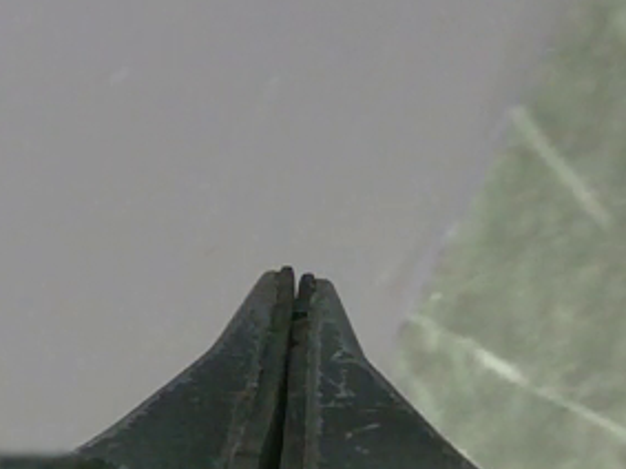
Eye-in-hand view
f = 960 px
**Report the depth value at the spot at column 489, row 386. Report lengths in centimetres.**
36

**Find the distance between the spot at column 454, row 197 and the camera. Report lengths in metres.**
0.37

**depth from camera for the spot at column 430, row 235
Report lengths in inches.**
15

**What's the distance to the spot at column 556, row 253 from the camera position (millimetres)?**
344

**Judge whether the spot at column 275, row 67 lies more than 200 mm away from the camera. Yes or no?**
yes

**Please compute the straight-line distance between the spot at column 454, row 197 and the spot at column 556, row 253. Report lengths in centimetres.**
5

